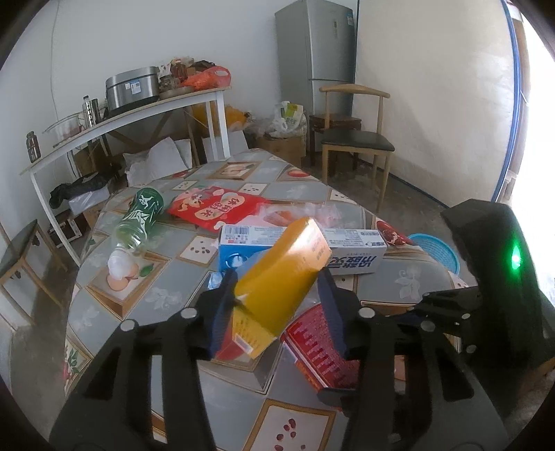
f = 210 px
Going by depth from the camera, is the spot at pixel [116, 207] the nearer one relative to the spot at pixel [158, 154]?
yes
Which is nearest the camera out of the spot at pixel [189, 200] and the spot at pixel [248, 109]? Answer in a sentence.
In the comparison between the spot at pixel [189, 200] and the spot at pixel [248, 109], the closer to the camera is the spot at pixel [189, 200].
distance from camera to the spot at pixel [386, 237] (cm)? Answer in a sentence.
The spot at pixel [386, 237] lies at roughly 31.5cm from the camera.
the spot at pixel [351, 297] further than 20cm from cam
no
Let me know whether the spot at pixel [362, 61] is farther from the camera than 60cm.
yes
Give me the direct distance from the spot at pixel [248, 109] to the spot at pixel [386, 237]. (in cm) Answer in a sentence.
The estimated distance from the spot at pixel [386, 237] to the spot at pixel [248, 109] is 221.1cm.
